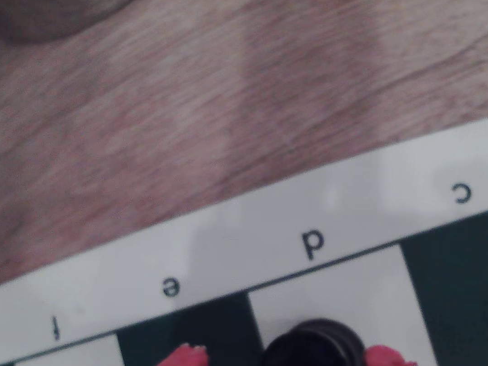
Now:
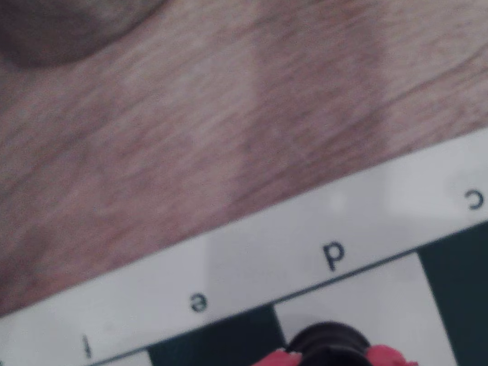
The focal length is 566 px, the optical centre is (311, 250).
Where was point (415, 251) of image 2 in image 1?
[398, 243]
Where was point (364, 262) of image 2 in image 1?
[343, 252]
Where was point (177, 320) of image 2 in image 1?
[148, 304]
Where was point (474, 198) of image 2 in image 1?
[461, 192]
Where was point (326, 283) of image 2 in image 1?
[303, 273]
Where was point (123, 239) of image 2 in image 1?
[99, 219]
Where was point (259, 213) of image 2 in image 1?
[238, 197]
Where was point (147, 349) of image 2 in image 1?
[115, 333]
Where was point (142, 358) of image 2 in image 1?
[110, 342]
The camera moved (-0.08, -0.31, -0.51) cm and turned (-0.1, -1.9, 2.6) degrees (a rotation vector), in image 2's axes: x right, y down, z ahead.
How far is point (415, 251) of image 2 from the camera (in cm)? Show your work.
Match in image 1: (398, 243)
Lens distortion: small
Without the rotation = (398, 243) rotated by (0.1, 1.9, -2.6) degrees = (417, 238)
Shift in y = 238 - 251 = -13 px
Pixels from centre = 238 - 250 = -12 px
Depth = (focal length · move down - pixels from centre · move ahead) / shift = (566 · (-0.31) - (-12) · (-0.51)) / (-13) = (-175.46 - 6.12) / (-13) = -181.58 / (-13) = 14.0 cm
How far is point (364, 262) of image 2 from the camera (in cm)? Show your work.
Match in image 1: (343, 252)
Lens distortion: small
Without the rotation = (343, 252) rotated by (0.1, 1.9, -2.6) degrees = (362, 249)
Shift in y = 249 - 262 = -13 px
Pixels from centre = 249 - 250 = -1 px
Depth = (focal length · move down - pixels from centre · move ahead) / shift = (566 · (-0.31) - (-1) · (-0.51)) / (-13) = (-175.46 - 0.51) / (-13) = -175.97 / (-13) = 13.5 cm
